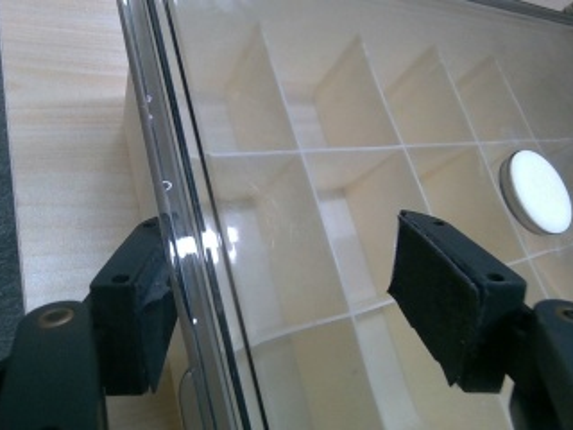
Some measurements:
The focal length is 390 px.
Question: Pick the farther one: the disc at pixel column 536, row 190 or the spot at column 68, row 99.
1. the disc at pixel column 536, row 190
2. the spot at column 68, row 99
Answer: 1. the disc at pixel column 536, row 190

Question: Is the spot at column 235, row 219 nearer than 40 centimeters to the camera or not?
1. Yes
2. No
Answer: 1. Yes

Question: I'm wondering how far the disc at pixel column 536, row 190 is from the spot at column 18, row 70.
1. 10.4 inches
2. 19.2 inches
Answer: 1. 10.4 inches

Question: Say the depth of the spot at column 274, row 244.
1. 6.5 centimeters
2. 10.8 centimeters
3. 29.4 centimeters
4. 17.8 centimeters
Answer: 4. 17.8 centimeters

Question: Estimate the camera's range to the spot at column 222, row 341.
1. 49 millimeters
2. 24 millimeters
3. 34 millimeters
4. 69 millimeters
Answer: 4. 69 millimeters

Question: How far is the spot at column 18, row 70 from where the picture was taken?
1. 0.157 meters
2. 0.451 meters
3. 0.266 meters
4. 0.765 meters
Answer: 1. 0.157 meters

